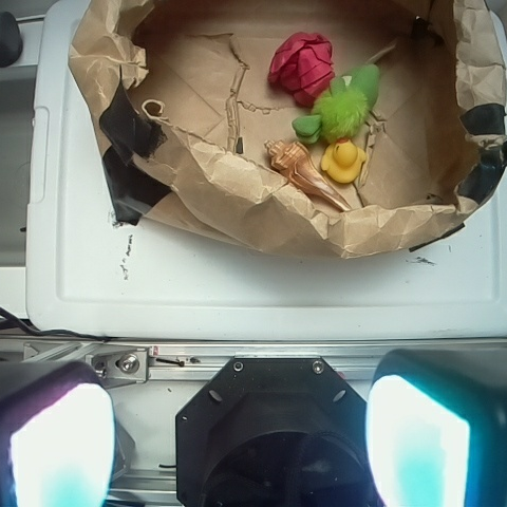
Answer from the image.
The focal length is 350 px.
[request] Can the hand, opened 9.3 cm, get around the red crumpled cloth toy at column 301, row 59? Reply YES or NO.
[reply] YES
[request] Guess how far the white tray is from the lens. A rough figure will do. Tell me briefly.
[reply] Approximately 28 cm.
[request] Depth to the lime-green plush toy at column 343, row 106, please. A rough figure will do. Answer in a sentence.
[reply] Its depth is about 25 cm.
